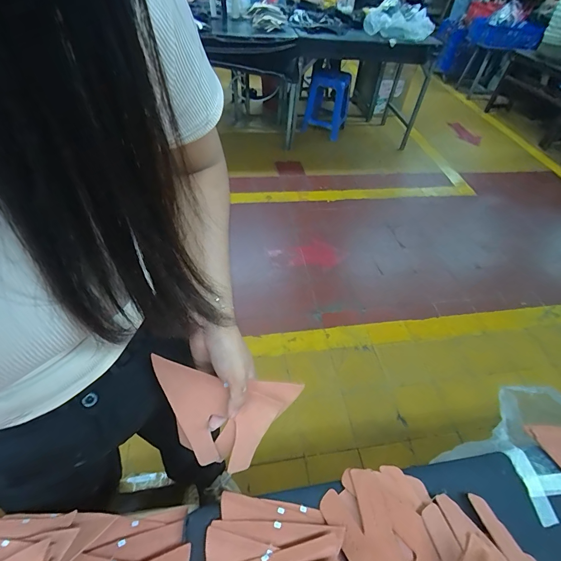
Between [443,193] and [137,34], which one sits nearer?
[137,34]

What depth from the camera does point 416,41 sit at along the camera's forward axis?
1.98 metres

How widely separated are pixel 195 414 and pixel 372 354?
1.15m

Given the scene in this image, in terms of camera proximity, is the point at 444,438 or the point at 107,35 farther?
the point at 444,438

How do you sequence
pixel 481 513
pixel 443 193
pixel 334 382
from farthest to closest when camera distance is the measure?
1. pixel 443 193
2. pixel 334 382
3. pixel 481 513

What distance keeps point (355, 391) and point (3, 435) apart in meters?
1.19

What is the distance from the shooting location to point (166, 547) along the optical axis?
0.39 meters

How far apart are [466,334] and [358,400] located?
62.3 centimetres

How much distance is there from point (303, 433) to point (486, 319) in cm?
105.5

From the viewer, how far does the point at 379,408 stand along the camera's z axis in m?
1.28

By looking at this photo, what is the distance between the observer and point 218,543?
0.37 meters

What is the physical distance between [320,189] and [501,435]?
73.45 inches

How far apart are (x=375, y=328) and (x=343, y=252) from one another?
1.778 feet

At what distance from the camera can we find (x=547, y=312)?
5.320 feet

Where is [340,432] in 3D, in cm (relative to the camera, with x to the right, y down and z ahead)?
(22.4, 56.8, 122.5)

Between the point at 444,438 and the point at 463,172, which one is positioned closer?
the point at 444,438

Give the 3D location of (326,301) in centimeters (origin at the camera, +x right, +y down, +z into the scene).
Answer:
(22.5, 10.1, 160.3)

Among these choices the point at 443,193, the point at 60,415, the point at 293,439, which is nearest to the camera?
the point at 60,415

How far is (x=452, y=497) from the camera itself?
17.12 inches

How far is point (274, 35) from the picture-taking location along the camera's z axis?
205.7 centimetres

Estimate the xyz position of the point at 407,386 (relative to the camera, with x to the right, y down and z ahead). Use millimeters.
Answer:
(513, 426, 1320)

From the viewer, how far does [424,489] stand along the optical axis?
437 millimetres

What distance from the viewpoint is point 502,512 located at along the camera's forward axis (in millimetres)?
438
